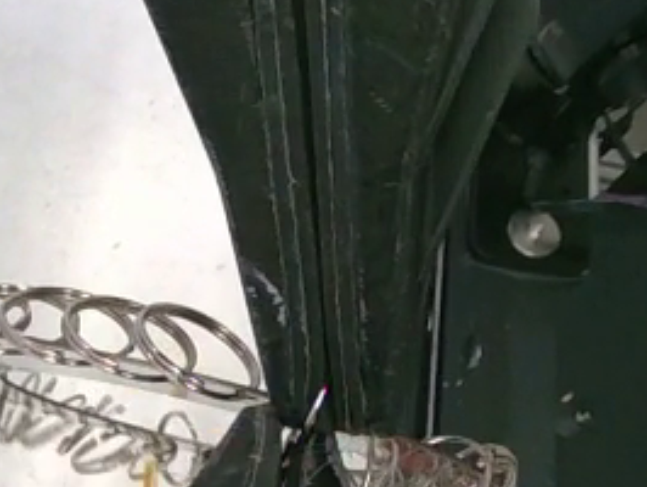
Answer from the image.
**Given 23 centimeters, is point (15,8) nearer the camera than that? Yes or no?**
no

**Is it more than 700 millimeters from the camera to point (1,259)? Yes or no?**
no

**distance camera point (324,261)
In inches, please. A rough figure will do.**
5 inches

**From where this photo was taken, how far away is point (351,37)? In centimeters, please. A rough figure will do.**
11 centimeters

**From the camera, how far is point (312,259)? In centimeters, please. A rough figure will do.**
12 centimeters

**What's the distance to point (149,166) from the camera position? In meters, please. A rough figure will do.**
0.51 meters

